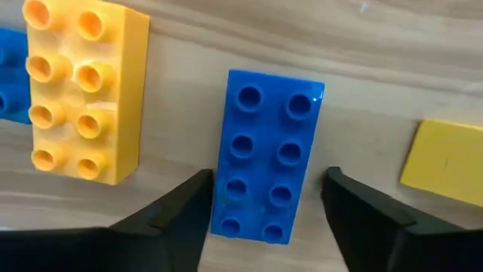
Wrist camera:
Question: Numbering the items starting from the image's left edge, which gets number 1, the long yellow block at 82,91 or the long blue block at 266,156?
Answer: the long yellow block

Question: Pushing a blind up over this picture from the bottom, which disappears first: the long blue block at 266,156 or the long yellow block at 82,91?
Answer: the long blue block

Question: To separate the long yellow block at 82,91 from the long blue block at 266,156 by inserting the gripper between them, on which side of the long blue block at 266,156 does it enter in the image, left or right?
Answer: left

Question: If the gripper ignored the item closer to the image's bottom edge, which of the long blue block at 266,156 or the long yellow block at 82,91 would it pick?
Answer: the long yellow block

